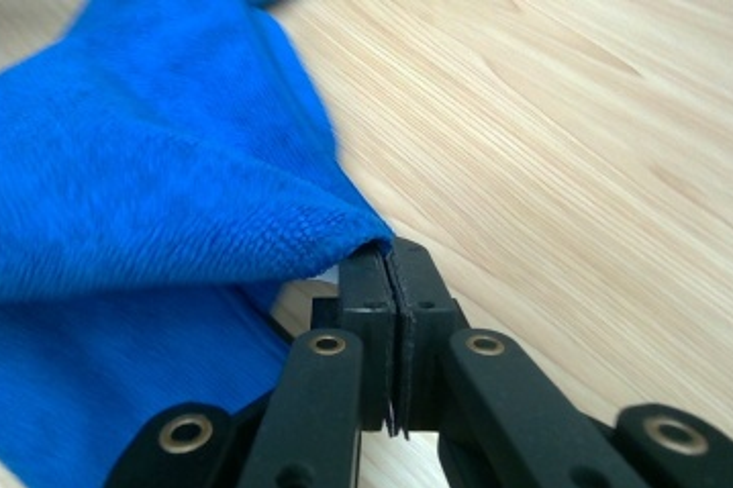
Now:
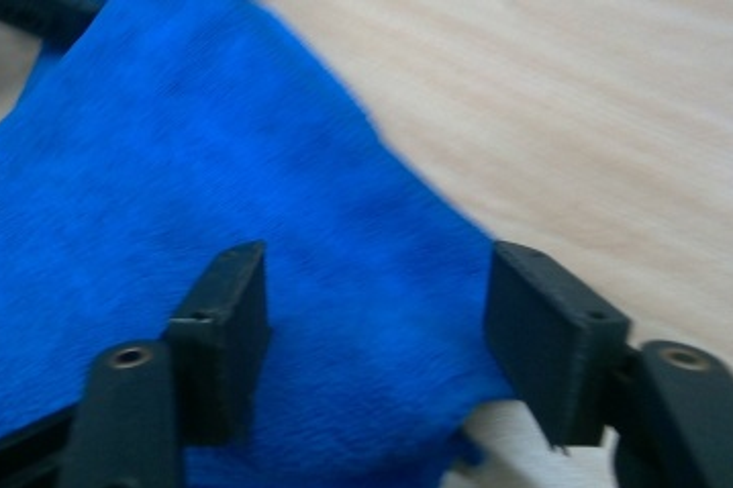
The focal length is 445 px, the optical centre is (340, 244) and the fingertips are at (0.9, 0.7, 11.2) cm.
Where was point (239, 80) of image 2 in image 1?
[232, 76]
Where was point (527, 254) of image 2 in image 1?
[407, 248]
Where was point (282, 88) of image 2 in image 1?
[270, 90]
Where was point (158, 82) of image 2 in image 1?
[165, 59]
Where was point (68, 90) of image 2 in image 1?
[94, 44]
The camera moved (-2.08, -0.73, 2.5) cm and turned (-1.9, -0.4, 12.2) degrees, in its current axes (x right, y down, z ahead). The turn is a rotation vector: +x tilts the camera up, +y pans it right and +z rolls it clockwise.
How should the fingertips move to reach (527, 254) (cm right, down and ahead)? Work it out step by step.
In image 1: (407, 248)
Lens distortion: small
Corrected for the turn = (407, 248) rotated by (1.9, 0.4, -12.2) degrees = (408, 219)
Shift in x = 408 - 527 = -119 px
Pixels from centre = 408 - 340 = 68 px
Depth = (focal length · move right - pixels from centre · move ahead) / shift = (445 · (-2.08) - 68 · 2.5) / (-119) = (-925.6 - 170) / (-119) = -1095.6 / (-119) = 9.2 cm
Right of the camera = (x - centre x) · depth / focal length = (527 - 340) · 9.2 / 445 = 3.9 cm
Down from the camera = (y - centre y) · depth / focal length = (254 - 244) · 9.2 / 445 = 0.2 cm
Offset = (right, down, depth) - fingertips = (3.9, 0.2, 9.2) - (0.9, 0.7, 11.2) = (3.0, -0.5, -2.0) cm
Would the fingertips close on that exact spot? maybe
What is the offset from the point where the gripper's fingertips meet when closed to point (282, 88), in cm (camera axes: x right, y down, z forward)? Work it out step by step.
In image 1: (270, 90)
Lens distortion: small
Corrected for the turn = (270, 90) rotated by (1.9, 0.4, -12.2) degrees = (240, 92)
Shift in x = 240 - 282 = -42 px
Pixels from centre = 240 - 340 = -100 px
Depth = (focal length · move right - pixels from centre · move ahead) / shift = (445 · (-2.08) - (-100) · 2.5) / (-42) = (-925.6 - (-250)) / (-42) = -675.6 / (-42) = 16.1 cm
Right of the camera = (x - centre x) · depth / focal length = (282 - 340) · 16.1 / 445 = -2.1 cm
Down from the camera = (y - centre y) · depth / focal length = (88 - 244) · 16.1 / 445 = -5.6 cm
Offset = (right, down, depth) - fingertips = (-2.1, -5.6, 16.1) - (0.9, 0.7, 11.2) = (-3.0, -6.3, 4.9) cm
Would the fingertips close on that exact spot? no
